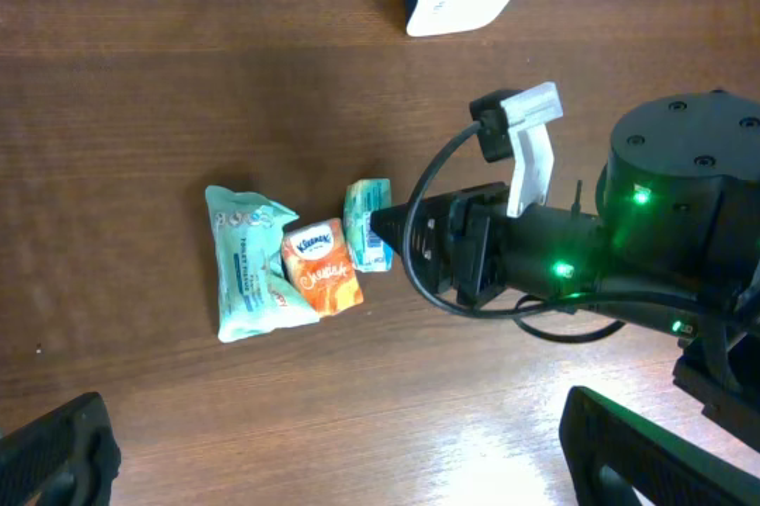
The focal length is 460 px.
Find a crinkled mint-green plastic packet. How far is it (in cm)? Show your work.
Position in the image: (263, 307)
Endpoints: (256, 194), (269, 330)
Apparent size = sqrt((269 - 256)^2 + (330 - 194)^2) = 137 px
Physical size: about 10.9 cm
Depth = focal length * physical size / apparent size = 460 * 10.9 / 137 = 36.6 cm
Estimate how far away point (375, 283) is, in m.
0.42
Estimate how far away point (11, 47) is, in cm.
35.3
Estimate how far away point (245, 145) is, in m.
0.39
